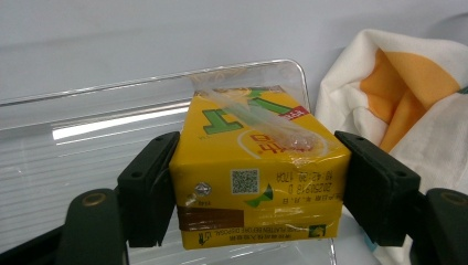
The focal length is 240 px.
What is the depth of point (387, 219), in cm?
6.7
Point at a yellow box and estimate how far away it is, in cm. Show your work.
Position in the image: (261, 190)
Edge pixels: (171, 172), (348, 157)
Size in the image = √((348 − 171)² + (172 − 157)²) = 178 px
Real size ≈ 5.7 cm
Depth = focal length × real size / size in the image = 240 × 5.7 / 178 = 7.7 cm
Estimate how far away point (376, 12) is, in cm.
23.4
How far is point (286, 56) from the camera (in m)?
0.221
